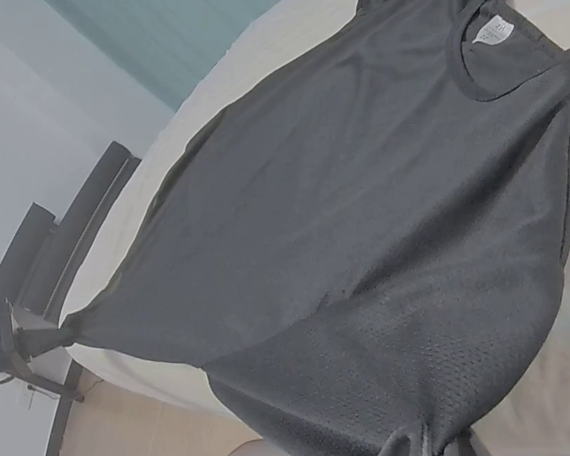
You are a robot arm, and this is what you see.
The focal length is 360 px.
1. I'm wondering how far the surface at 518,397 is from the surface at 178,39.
roughly 261.4 cm
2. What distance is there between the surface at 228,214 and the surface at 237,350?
roughly 14.3 cm
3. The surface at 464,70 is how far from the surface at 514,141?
roughly 9.7 cm
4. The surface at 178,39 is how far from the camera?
roughly 225.2 cm
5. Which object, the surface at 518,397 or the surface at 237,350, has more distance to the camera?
the surface at 237,350
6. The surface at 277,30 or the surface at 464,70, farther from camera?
the surface at 277,30
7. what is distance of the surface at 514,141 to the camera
roughly 13.2 cm
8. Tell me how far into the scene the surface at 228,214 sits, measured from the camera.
roughly 33.6 cm
